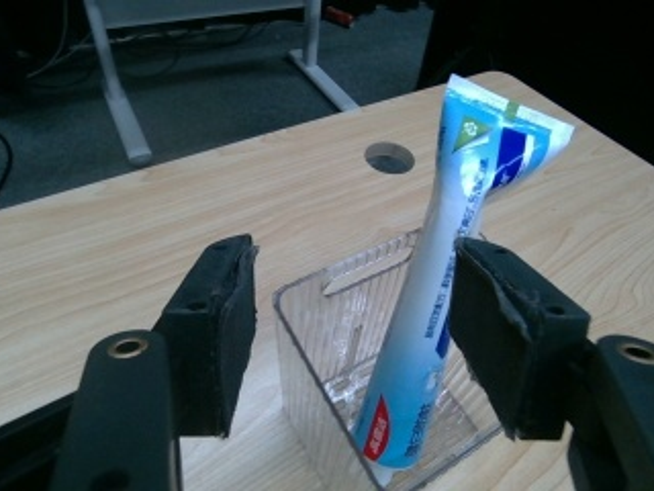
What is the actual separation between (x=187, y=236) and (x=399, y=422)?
0.220 metres

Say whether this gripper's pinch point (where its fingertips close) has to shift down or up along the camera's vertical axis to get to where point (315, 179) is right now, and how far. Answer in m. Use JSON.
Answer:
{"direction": "up", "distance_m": 0.068}

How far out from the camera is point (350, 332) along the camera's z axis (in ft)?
0.820

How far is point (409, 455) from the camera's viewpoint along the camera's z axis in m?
0.214

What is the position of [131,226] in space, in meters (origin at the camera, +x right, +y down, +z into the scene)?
(-0.155, -0.015, 0.347)

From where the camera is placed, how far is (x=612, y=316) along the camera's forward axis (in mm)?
340

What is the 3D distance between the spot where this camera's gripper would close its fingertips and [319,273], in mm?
81

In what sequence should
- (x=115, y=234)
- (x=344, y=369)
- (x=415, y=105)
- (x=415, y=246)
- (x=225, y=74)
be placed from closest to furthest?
(x=415, y=246)
(x=344, y=369)
(x=115, y=234)
(x=415, y=105)
(x=225, y=74)

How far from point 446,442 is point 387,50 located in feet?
6.546

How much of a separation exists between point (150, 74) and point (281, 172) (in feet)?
4.908

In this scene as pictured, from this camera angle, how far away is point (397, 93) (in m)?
1.755

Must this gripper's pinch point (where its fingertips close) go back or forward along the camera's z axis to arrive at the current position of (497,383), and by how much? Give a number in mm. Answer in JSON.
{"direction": "back", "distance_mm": 31}

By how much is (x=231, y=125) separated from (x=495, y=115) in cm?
141.0

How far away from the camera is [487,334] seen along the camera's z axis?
0.285 feet

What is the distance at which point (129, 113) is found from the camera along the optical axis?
4.630ft

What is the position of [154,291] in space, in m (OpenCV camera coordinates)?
(-0.123, 0.033, 0.311)

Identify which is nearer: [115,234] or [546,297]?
[546,297]

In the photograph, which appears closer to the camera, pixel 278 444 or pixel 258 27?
pixel 278 444

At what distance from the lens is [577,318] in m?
0.071

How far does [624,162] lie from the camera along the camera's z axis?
0.473 meters

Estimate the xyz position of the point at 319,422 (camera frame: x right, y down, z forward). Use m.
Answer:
(-0.003, 0.074, 0.186)

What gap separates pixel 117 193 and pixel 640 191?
1.612 ft

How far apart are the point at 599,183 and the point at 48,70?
5.965ft

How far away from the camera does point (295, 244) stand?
35.5 cm

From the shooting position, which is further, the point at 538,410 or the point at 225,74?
the point at 225,74

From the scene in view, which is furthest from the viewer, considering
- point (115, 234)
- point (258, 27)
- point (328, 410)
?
point (258, 27)

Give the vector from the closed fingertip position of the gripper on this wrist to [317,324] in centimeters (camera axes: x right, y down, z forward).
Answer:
(-1.0, 3.2, 10.8)
